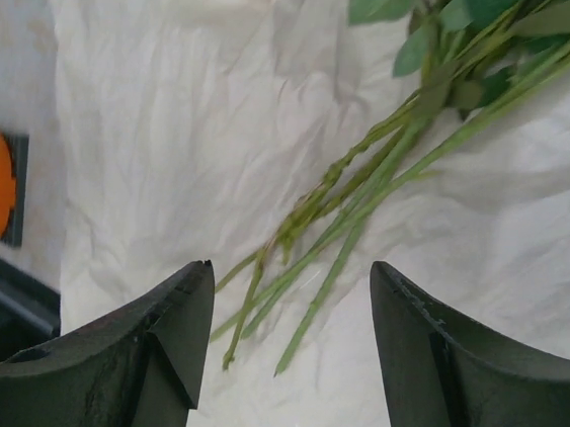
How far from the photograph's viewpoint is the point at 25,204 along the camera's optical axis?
0.498 m

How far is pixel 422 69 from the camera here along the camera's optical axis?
0.800 feet

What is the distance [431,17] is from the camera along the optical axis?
235 mm

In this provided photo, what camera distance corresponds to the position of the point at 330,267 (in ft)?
0.938

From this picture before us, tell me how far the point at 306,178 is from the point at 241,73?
8.4cm

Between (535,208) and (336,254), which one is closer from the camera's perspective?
(535,208)

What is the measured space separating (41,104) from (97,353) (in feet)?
1.584

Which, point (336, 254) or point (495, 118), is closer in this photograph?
point (495, 118)

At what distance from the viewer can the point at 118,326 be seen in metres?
0.089

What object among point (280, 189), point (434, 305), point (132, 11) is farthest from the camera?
point (132, 11)

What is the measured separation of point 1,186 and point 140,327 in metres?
0.480

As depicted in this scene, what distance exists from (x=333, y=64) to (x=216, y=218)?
0.469 ft

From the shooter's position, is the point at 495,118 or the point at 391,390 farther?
the point at 495,118

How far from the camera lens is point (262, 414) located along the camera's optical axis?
12.63 inches

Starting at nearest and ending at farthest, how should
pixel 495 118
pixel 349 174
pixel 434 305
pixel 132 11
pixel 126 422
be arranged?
1. pixel 126 422
2. pixel 434 305
3. pixel 495 118
4. pixel 349 174
5. pixel 132 11

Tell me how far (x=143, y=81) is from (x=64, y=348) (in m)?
0.313

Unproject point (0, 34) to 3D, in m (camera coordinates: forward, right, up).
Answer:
(0.516, -0.333, 0.209)

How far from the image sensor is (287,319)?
307mm

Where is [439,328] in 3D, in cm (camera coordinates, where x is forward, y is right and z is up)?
(8.7, 3.1, -2.3)

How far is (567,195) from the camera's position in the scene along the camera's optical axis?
211mm

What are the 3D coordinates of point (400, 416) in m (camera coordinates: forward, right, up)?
(0.105, 0.028, -0.049)

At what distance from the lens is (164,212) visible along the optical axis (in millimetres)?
366

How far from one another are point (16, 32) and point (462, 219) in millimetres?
518
